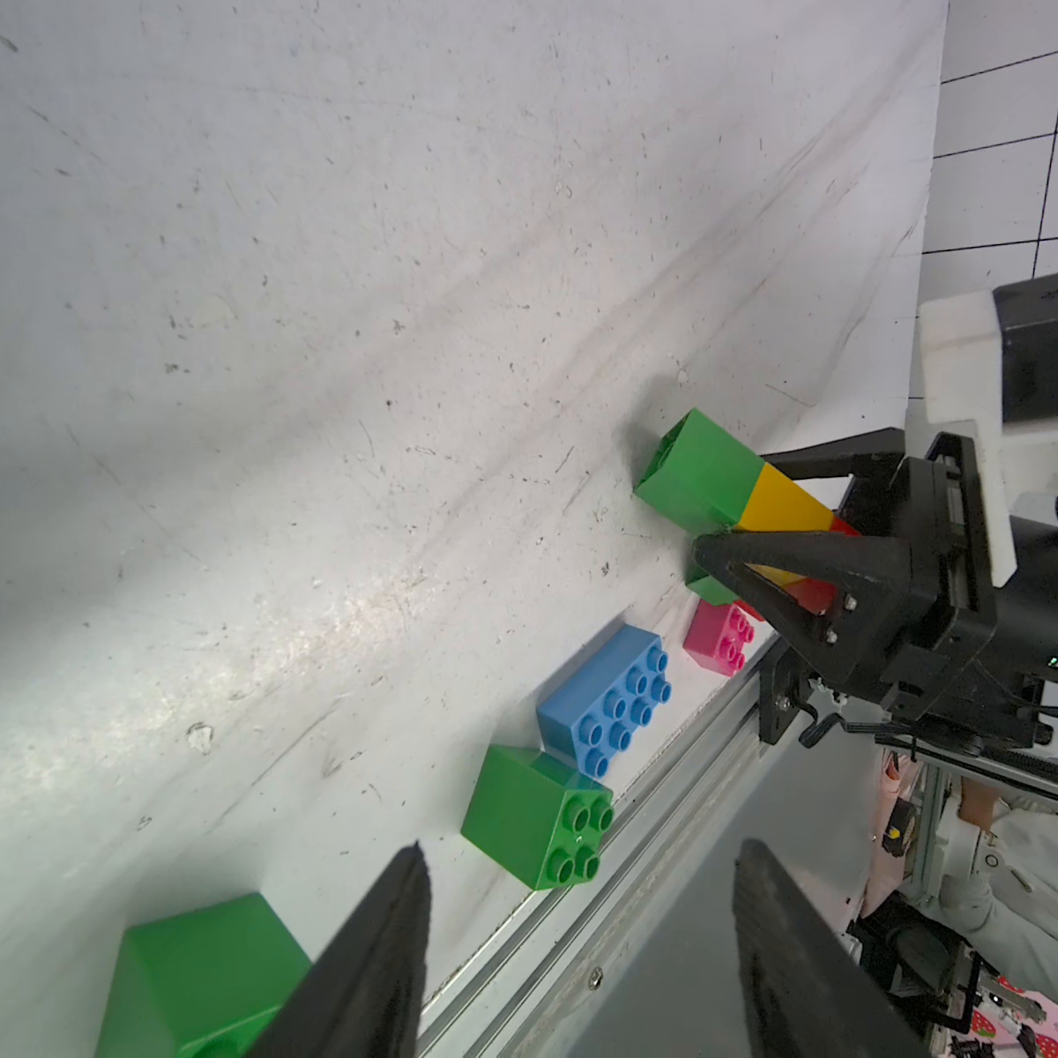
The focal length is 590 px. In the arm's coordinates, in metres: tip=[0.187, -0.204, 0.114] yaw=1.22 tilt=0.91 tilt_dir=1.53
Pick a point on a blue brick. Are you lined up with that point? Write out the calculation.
Blue brick: pixel (608, 699)
Where the gripper would land, going straight down: (558, 869)
Offset right in the picture ≈ 0.124 m
Offset up in the picture ≈ -0.047 m (as if seen from straight overhead; perspective puts the point's pixel above the landing spot)
Picture right, in the arm's axes = (cos(yaw), sin(yaw)) = (cos(1.22), sin(1.22)) = (0.344, 0.939)
Picture up, in the arm's axes = (-sin(yaw), cos(yaw)) = (-0.939, 0.344)
Move = offset right * picture right + offset up * picture up = 0.124 * (0.344, 0.939) + (-0.047) * (-0.939, 0.344) = (0.087, 0.100) m
New position = tip + move = (0.187, -0.204) + (0.087, 0.100) = (0.274, -0.104) m
Distance to move = sqrt(0.087^2 + 0.100^2) = 0.133 m
Lined up (within 0.02 m)? 0.133 >= 0.02, so no
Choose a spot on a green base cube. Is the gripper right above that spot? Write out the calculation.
Green base cube: pixel (208, 972)
Where the gripper would land, going straight down: (558, 869)
Offset right in the picture ≈ -0.029 m
Offset up in the picture ≈ -0.050 m
Picture right, in the arm's axes = (cos(yaw), sin(yaw)) = (cos(1.22), sin(1.22)) = (0.344, 0.939)
Picture up, in the arm's axes = (-sin(yaw), cos(yaw)) = (-0.939, 0.344)
Move = offset right * picture right + offset up * picture up = -0.029 * (0.344, 0.939) + (-0.050) * (-0.939, 0.344) = (0.037, -0.044) m
New position = tip + move = (0.187, -0.204) + (0.037, -0.044) = (0.224, -0.248) m
Distance to move = sqrt(0.037^2 + (-0.044)^2) = 0.057 m
Lined up (within 0.02 m)? 0.057 >= 0.02, so no
